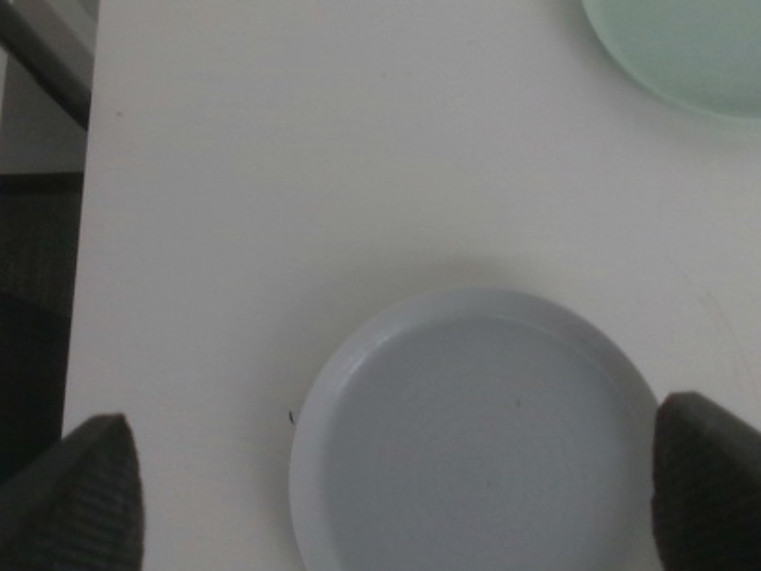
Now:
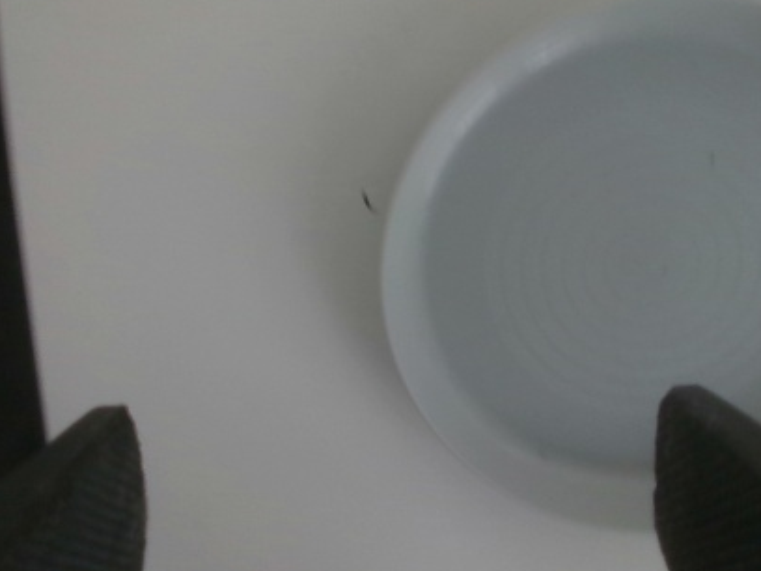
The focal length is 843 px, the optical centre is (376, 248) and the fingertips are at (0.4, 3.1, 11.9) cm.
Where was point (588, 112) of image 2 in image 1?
[433, 362]
